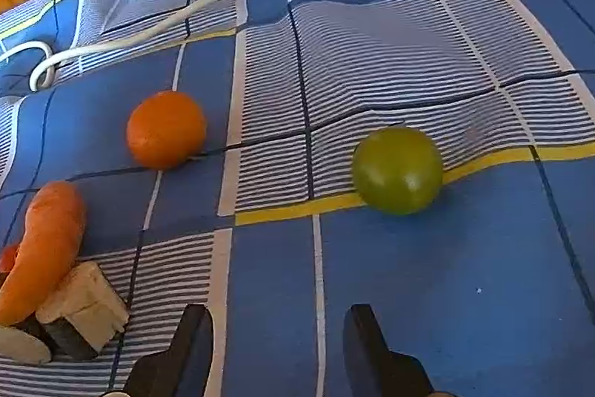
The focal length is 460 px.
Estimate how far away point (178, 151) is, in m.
0.208
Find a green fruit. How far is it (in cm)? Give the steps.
Position in the image: (396, 163)
Edges: (352, 176), (441, 166)
Size in pixels = √((441 - 352)² + (176 - 166)²) = 90 px
Physical size ≈ 3.2 cm
Depth = focal length × physical size / size in pixels = 460 × 3.2 / 90 = 16.4 cm
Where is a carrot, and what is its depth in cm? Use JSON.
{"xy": [54, 224], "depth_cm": 17.4}
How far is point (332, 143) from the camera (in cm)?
20.2
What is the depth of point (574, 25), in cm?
20.2
